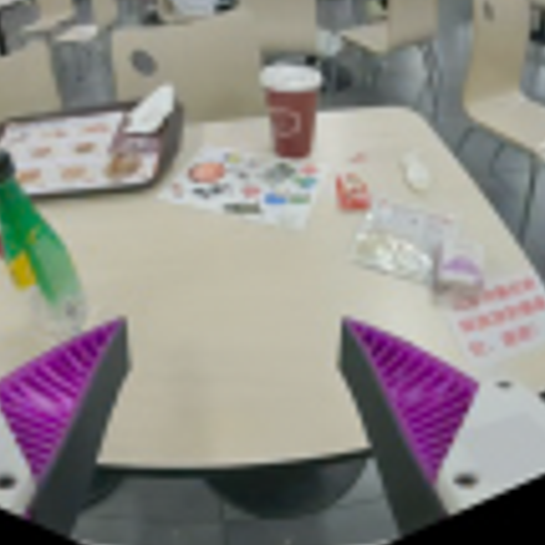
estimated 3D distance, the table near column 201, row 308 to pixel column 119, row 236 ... 16.7 cm.
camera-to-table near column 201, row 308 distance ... 47.3 cm.
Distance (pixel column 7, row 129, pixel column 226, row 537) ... 109.2 cm.
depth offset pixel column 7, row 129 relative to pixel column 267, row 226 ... 20.4 cm.
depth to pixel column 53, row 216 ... 58.3 cm.
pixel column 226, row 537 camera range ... 98.8 cm.
